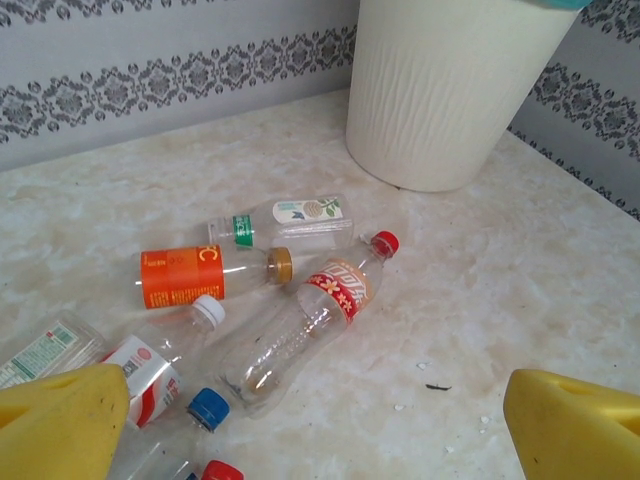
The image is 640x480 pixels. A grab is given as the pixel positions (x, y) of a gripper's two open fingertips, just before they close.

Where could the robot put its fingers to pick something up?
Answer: [[295, 285], [358, 332]]

